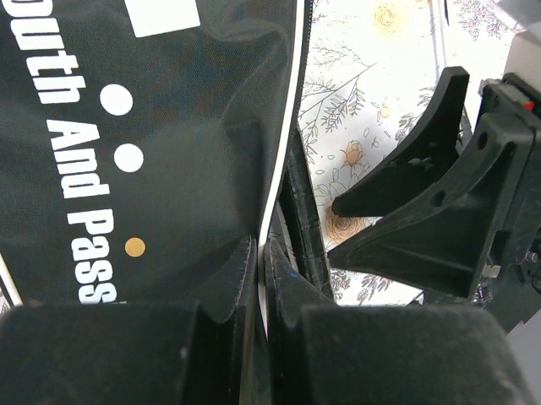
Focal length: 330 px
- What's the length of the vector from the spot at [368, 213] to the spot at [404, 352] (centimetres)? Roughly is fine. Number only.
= 23
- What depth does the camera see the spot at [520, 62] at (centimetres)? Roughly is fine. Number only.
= 16
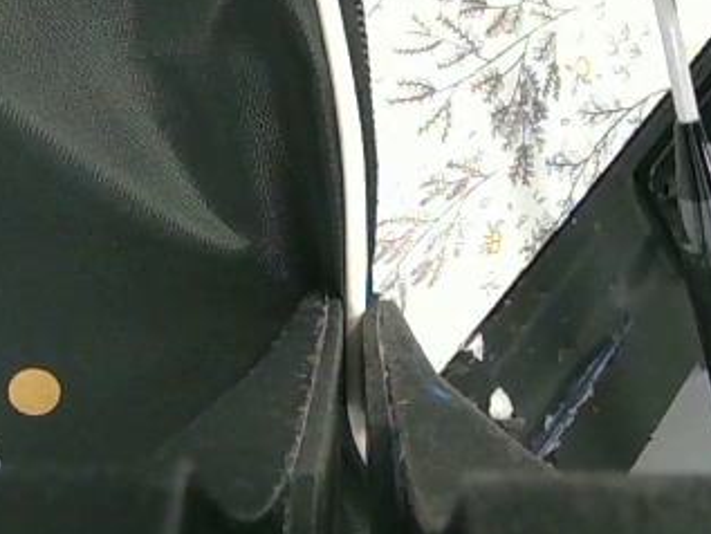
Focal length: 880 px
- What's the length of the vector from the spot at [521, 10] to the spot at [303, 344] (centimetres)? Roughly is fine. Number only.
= 28
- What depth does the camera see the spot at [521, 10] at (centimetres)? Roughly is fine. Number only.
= 36
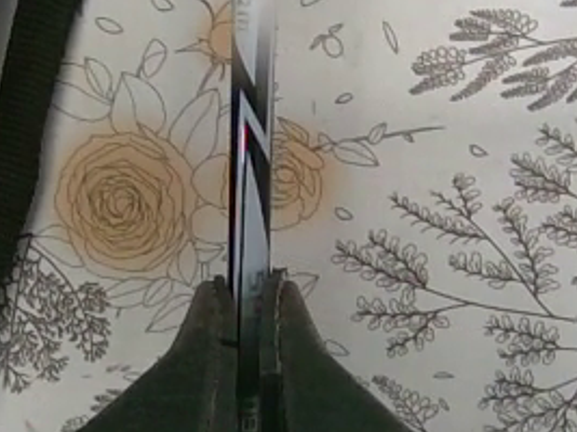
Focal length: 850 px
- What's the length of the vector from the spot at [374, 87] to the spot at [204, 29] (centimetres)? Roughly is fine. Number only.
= 5
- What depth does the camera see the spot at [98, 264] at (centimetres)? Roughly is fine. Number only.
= 23
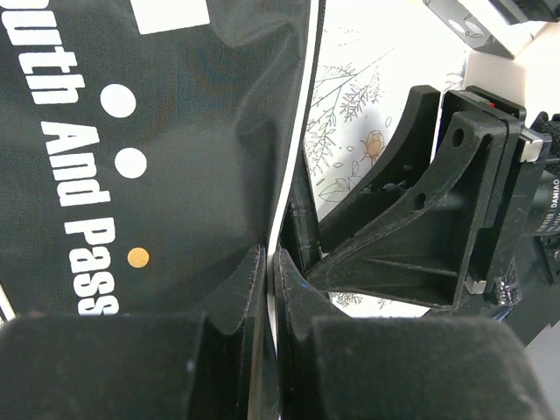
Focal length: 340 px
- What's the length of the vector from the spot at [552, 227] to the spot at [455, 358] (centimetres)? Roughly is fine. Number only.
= 18
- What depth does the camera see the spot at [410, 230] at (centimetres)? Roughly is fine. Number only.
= 17
